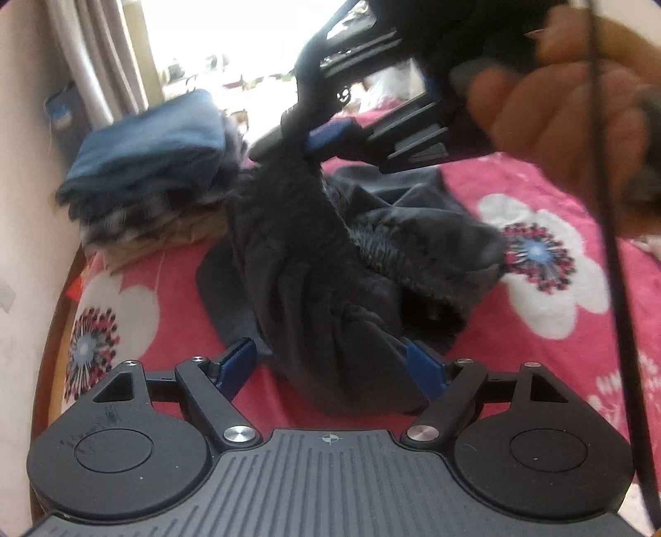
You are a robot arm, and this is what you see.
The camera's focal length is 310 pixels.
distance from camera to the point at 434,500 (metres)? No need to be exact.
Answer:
0.04 m.
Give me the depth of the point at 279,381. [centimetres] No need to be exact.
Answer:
25 cm.
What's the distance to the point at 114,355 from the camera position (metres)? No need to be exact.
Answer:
0.27 m.
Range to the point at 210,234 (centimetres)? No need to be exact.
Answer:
37 cm.
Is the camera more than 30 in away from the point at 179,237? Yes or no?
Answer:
No.
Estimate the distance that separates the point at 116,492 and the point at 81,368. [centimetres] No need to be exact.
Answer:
34 cm.
